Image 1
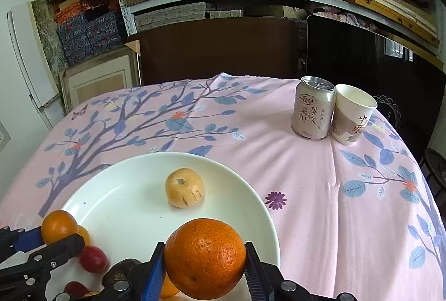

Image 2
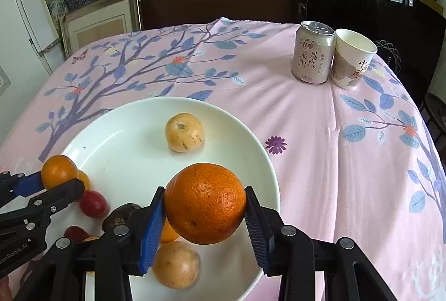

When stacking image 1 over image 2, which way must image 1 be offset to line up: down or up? up
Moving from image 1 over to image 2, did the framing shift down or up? down
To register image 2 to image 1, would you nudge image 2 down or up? down
